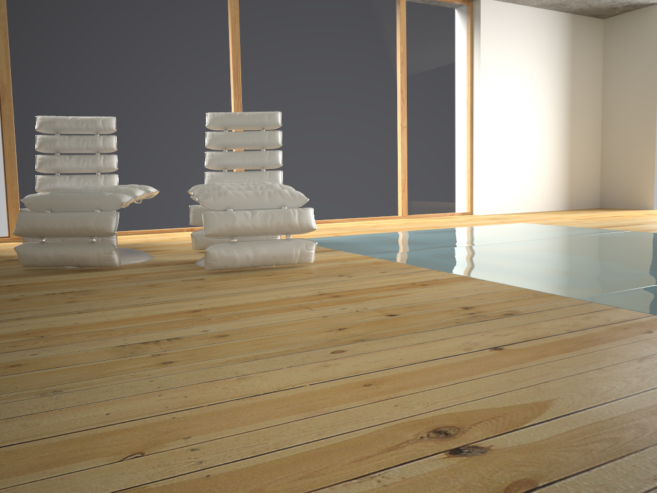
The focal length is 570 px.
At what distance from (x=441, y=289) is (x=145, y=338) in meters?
1.16

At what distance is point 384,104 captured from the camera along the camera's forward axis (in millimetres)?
6074

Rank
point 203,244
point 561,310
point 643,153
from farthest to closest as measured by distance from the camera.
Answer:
1. point 643,153
2. point 203,244
3. point 561,310

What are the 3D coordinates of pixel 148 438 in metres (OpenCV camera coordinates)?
(-0.31, 0.36, 0.99)

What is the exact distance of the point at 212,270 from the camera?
2.75m

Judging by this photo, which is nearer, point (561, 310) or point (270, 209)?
point (561, 310)

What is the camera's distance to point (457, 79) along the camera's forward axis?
6511 mm

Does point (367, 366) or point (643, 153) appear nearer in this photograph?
point (367, 366)

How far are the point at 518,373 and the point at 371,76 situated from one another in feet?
16.7

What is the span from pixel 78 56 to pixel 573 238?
13.5 ft

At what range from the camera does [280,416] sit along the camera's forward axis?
1062 mm

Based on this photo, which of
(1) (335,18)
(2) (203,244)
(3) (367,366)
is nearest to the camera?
(3) (367,366)

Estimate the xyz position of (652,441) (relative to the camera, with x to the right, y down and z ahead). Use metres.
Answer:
(0.53, 0.35, 0.94)

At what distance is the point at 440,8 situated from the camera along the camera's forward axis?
633cm

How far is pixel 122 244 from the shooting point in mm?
4194

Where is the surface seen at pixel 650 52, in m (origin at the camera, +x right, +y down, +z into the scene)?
(3.89, -2.13, 6.86)

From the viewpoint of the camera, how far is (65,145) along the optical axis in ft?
13.9

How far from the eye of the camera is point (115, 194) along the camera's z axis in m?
3.02

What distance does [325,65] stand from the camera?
5716 millimetres

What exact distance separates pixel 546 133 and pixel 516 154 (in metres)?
0.57

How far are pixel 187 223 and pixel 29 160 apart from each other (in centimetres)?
136

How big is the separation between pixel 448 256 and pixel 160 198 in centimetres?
288

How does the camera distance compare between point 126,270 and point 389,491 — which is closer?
point 389,491
